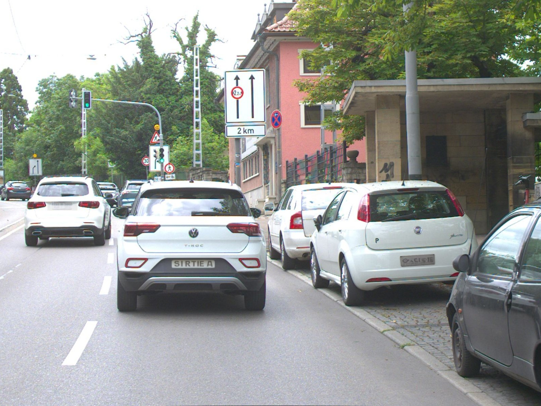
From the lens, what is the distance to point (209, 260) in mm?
12671

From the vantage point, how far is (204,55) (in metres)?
77.2

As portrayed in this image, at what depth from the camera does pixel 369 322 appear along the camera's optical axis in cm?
1311

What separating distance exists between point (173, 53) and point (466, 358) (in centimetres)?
7124

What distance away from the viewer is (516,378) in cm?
834

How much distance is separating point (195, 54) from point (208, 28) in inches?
85.3

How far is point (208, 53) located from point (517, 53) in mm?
35769

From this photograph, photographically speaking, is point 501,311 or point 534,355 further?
point 501,311

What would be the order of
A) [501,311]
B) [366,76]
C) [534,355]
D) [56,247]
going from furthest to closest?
[366,76], [56,247], [501,311], [534,355]

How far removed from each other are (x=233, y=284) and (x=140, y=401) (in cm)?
432

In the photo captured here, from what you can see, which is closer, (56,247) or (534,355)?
(534,355)

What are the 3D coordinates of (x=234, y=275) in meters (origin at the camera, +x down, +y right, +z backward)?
(0.78, -0.39, -12.63)

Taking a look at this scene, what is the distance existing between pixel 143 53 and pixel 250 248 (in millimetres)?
65424

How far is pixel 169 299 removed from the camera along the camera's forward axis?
1326cm

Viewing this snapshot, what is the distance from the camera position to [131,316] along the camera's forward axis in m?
13.1

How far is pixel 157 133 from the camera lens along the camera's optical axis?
75435 mm

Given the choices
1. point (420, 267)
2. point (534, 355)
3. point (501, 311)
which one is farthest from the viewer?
point (420, 267)

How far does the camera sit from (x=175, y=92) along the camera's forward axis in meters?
76.8

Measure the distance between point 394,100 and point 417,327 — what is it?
1326 centimetres

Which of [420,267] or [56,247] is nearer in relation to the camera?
[420,267]

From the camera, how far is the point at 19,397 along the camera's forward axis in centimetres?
840

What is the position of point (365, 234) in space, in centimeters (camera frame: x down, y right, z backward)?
(37, 113, -1389)

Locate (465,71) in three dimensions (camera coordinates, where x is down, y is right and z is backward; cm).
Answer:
(-320, 480, -2852)
